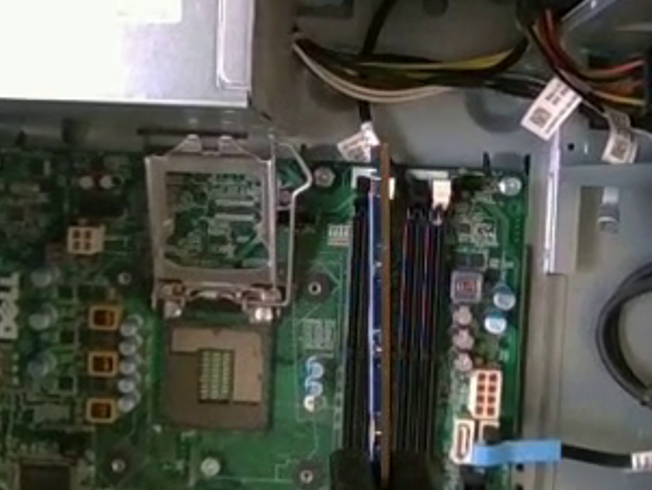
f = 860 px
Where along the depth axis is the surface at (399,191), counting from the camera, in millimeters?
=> Approximately 326 mm
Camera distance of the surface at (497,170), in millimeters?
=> Approximately 330 mm
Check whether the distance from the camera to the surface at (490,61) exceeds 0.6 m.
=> No
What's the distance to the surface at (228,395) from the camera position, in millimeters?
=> Approximately 337 mm
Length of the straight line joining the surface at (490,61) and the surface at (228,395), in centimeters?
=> Approximately 16.4 cm
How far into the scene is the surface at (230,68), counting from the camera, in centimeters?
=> Approximately 18.9 cm
